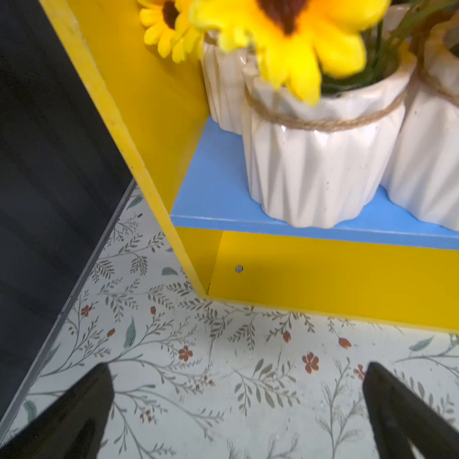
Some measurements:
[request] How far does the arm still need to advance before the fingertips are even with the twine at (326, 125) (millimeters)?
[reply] 62 millimeters or so.
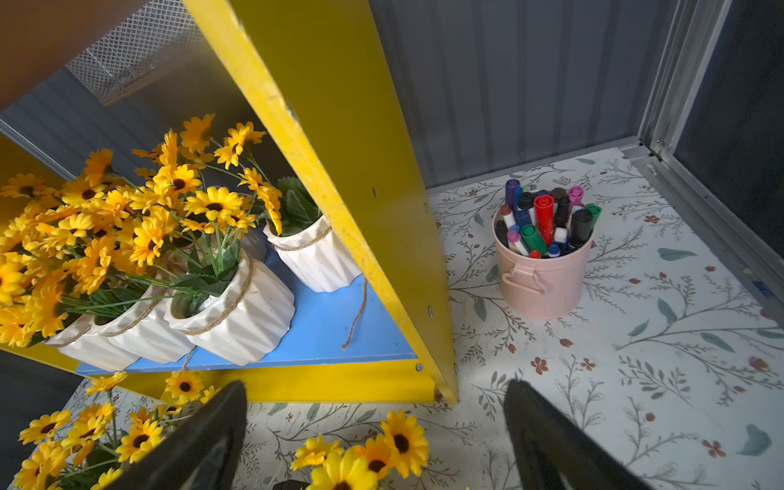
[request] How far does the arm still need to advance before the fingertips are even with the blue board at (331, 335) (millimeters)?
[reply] 137 millimeters or so.
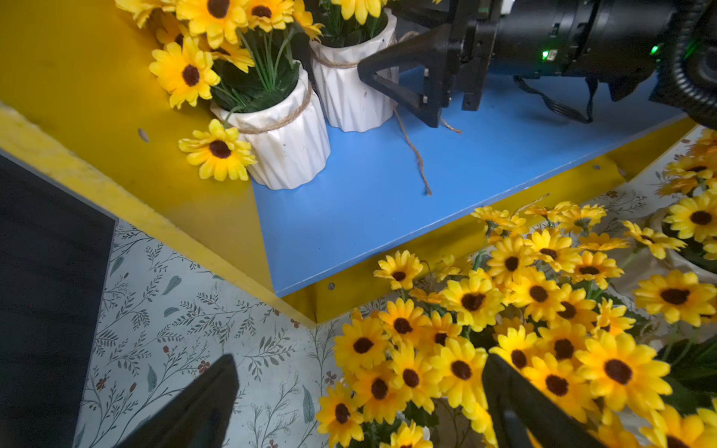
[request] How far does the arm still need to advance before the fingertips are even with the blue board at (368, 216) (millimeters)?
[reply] 146 millimeters or so.
